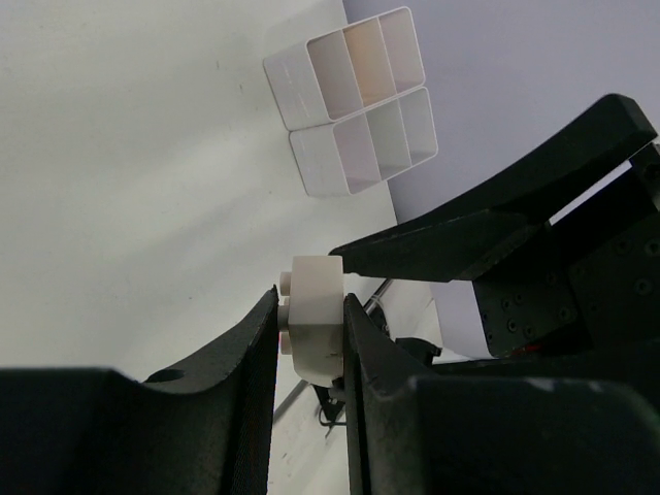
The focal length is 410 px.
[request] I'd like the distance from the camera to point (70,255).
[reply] The depth is 0.322 metres.
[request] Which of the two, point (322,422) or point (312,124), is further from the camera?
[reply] That would be point (322,422).
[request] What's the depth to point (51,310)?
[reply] It's 0.312 metres away.
